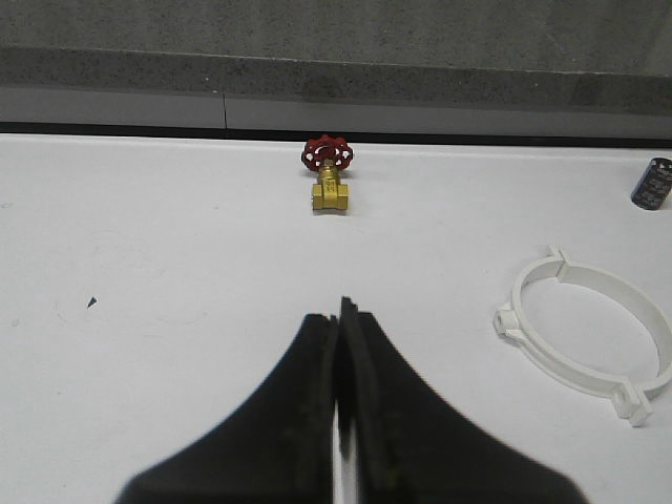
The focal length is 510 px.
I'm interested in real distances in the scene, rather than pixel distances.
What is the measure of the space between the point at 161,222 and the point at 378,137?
26.3cm

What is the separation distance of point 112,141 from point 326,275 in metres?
0.29

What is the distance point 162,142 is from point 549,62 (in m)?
0.43

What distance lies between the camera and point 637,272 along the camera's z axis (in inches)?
18.44

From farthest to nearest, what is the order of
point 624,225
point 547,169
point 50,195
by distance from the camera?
point 547,169 > point 624,225 > point 50,195

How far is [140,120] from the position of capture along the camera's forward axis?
0.56 metres

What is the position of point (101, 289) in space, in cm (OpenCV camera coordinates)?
(-18.4, 4.7, 40.4)

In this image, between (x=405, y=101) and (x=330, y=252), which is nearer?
(x=330, y=252)

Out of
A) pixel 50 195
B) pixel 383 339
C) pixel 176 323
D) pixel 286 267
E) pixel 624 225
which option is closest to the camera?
pixel 383 339

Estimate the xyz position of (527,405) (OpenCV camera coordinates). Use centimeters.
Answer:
(13.2, 12.2, 35.8)

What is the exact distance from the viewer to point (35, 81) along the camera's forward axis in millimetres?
516

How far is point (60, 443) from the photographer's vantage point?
0.32m

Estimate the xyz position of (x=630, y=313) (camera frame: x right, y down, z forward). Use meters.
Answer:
(0.244, 0.070, 0.432)

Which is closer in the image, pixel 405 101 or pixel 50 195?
pixel 50 195

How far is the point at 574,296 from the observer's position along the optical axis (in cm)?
44.0

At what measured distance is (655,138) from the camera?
2.076 feet

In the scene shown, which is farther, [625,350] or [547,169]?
[547,169]

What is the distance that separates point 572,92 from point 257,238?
0.37m

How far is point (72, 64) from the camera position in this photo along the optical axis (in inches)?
19.92

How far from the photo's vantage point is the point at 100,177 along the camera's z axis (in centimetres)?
50.6

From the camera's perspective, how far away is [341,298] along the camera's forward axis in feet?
1.36

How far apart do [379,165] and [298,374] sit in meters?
0.48

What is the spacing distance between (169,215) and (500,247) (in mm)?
306
